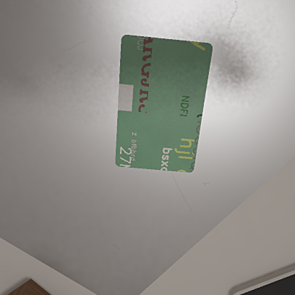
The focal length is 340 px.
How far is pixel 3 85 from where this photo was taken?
0.700 feet

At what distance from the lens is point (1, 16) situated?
19.8 centimetres

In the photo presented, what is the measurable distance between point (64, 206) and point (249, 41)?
16.8 cm

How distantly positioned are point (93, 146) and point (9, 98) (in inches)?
2.34

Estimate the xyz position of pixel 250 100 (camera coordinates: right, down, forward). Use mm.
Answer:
(65, -30, 212)

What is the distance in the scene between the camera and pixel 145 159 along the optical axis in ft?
0.754

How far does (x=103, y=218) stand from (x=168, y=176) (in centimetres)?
6.0

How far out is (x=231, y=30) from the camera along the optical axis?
0.196 meters

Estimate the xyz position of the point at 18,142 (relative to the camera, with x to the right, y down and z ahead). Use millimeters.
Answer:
(-86, -3, 229)

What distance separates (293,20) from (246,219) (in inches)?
5.43

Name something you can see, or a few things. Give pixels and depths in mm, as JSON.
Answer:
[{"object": "card", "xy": [160, 102], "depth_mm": 214}]

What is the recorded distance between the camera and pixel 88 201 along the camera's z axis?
0.245 m

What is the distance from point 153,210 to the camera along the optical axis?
0.811ft

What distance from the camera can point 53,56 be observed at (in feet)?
0.674

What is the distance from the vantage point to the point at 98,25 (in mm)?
198
